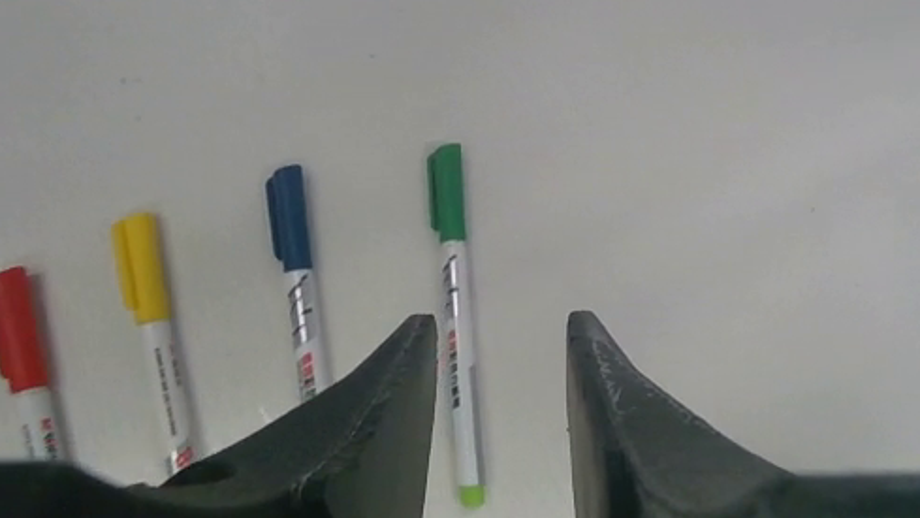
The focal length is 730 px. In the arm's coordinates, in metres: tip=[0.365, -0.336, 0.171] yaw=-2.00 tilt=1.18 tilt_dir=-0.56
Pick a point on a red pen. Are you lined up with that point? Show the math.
Red pen: at (8, 296)
Going straight down, the gripper lands at: (404, 388)
Gap right in the picture ≈ -0.136 m
Gap up in the picture ≈ 0.026 m
Picture right, in the arm's axes = (cos(yaw), sin(yaw)) = (cos(-2.00), sin(-2.00)) = (-0.416, -0.909)
Picture up, in the arm's axes = (-sin(yaw), cos(yaw)) = (0.909, -0.416)
Move = gap right × picture right + gap up × picture up = -0.136 × (-0.416, -0.909) + 0.026 × (0.909, -0.416) = (0.080, 0.113) m
Target = tip + move = (0.365, -0.336) + (0.080, 0.113) = (0.445, -0.223) m
Distance to move = √(0.080² + 0.113²) = 0.138 m
Lined up (within 0.02 m)? 0.138 ≥ 0.02, so no
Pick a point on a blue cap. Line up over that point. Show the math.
Blue cap: at (283, 189)
Going straight down, the gripper lands at: (404, 388)
Gap right in the picture ≈ -0.052 m
Gap up in the picture ≈ 0.073 m
Picture right, in the arm's axes = (cos(yaw), sin(yaw)) = (cos(-2.00), sin(-2.00)) = (-0.416, -0.909)
Picture up, in the arm's axes = (-sin(yaw), cos(yaw)) = (0.909, -0.416)
Move = gap right × picture right + gap up × picture up = -0.052 × (-0.416, -0.909) + 0.073 × (0.909, -0.416) = (0.088, 0.017) m
Target = tip + move = (0.365, -0.336) + (0.088, 0.017) = (0.453, -0.319) m
Distance to move = √(0.088² + 0.017²) = 0.090 m
Lined up already (within 0.02 m)? 0.090 ≥ 0.02, so no
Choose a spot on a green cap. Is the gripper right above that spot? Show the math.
Green cap: at (446, 183)
Going straight down, the gripper lands at: (404, 388)
Gap right in the picture ≈ 0.012 m
Gap up in the picture ≈ 0.082 m
Picture right, in the arm's axes = (cos(yaw), sin(yaw)) = (cos(-2.00), sin(-2.00)) = (-0.416, -0.909)
Picture up, in the arm's axes = (-sin(yaw), cos(yaw)) = (0.909, -0.416)
Move = gap right × picture right + gap up × picture up = 0.012 × (-0.416, -0.909) + 0.082 × (0.909, -0.416) = (0.070, -0.045) m
Target = tip + move = (0.365, -0.336) + (0.070, -0.045) = (0.435, -0.381) m
Distance to move = √(0.070² + (-0.045)²) = 0.083 m
Lined up (within 0.02 m)? 0.083 ≥ 0.02, so no
